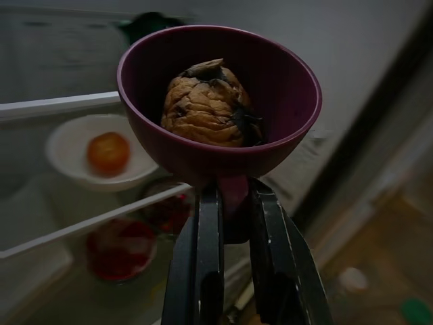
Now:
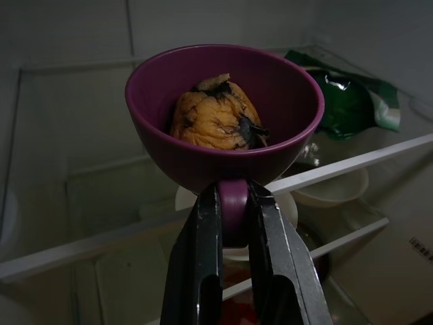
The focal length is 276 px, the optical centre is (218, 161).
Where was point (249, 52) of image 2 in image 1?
moved
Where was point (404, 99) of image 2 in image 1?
hidden
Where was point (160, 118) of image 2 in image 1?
moved
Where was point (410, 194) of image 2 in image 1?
hidden
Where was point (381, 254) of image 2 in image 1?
hidden
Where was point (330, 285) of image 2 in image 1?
hidden
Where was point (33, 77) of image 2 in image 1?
out of view
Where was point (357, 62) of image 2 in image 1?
hidden
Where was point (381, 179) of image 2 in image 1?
hidden
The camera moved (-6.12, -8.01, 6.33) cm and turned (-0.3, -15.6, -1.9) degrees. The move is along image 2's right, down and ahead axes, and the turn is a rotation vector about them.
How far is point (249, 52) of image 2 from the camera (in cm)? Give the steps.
Match in image 1: it moved, so can't triangulate
Estimated depth ≈ 16.8 cm
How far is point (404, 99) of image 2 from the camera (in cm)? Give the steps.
Match in image 1: hidden, so can't triangulate
Estimated depth ≈ 32.7 cm
